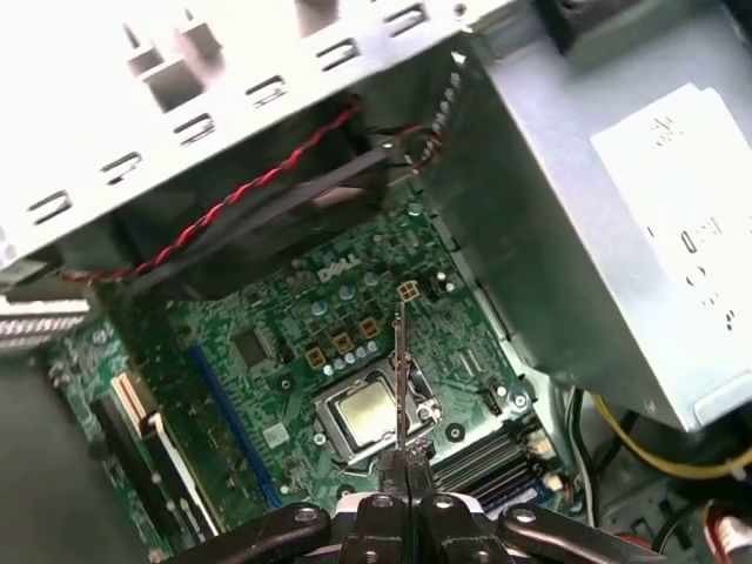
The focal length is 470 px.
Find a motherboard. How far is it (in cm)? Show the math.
Location: (233, 408)
Opposite edges: (108, 473), (498, 337)
Size in the image = sqrt((498 - 108)^2 + (473 - 337)^2) = 413 px
Real size ≈ 24.8 cm
Depth = focal length * real size / size in the image = 470 * 24.8 / 413 = 28.2 cm
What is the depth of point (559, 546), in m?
0.088
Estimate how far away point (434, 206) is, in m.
0.292
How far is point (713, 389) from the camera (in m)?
0.142
